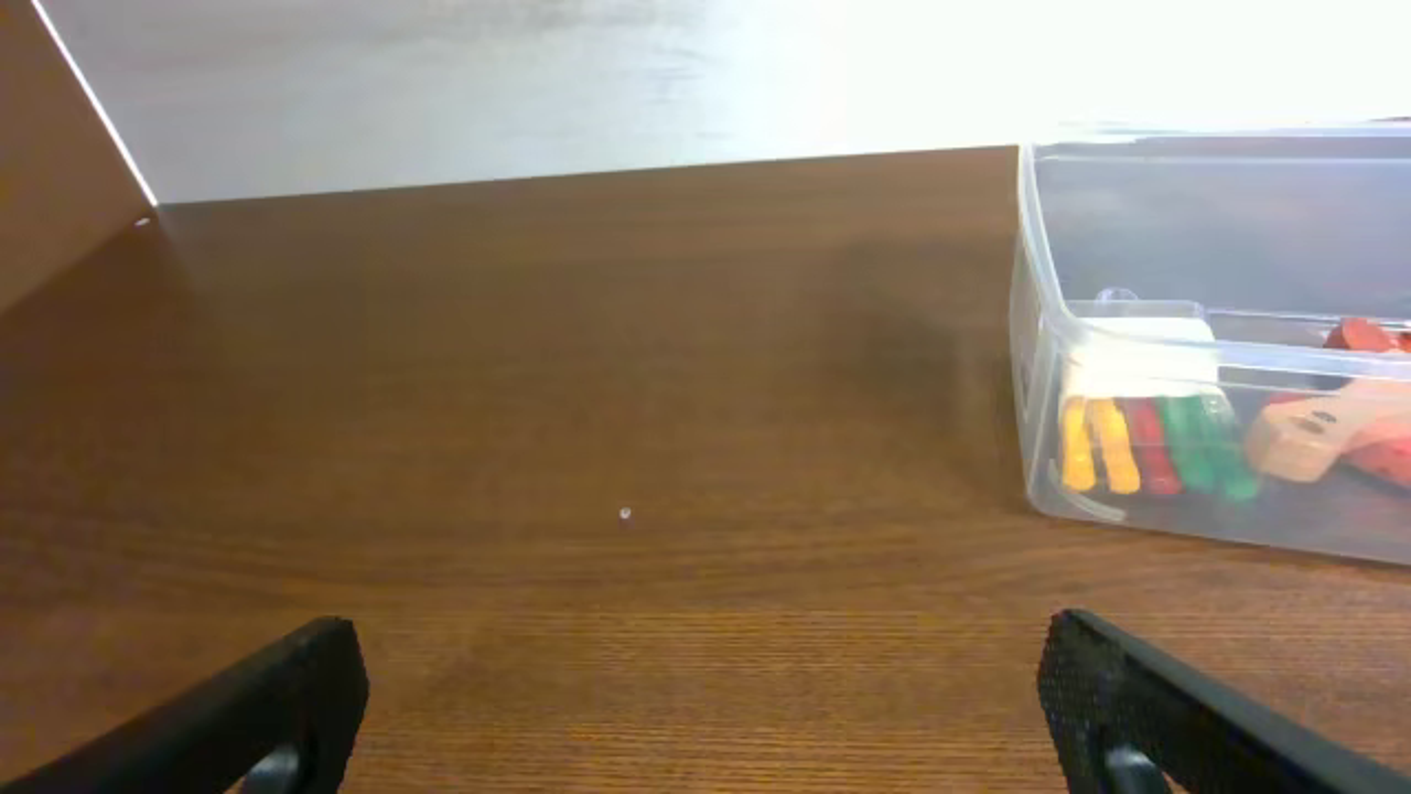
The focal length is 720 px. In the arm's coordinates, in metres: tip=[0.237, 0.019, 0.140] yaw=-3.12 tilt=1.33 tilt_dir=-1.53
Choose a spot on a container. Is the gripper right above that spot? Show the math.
Container: at (1213, 252)
Going straight down, the gripper lands: below the picture
Offset right in the picture ≈ 0.250 m
Offset up in the picture ≈ 0.276 m
Picture right, in the arm's axes = (cos(yaw), sin(yaw)) = (cos(-3.12), sin(-3.12)) = (-1.000, -0.022)
Picture up, in the arm's axes = (-sin(yaw), cos(yaw)) = (0.022, -1.000)
Move = offset right * picture right + offset up * picture up = 0.250 * (-1.000, -0.022) + 0.276 * (0.022, -1.000) = (-0.244, -0.282) m
Goal = tip + move = (0.237, 0.019) + (-0.244, -0.282) = (-0.007, -0.263) m
Length of the move = sqrt((-0.244)^2 + (-0.282)^2) = 0.373 m
Lined up (within 0.02 m)? 0.373 >= 0.02, so no
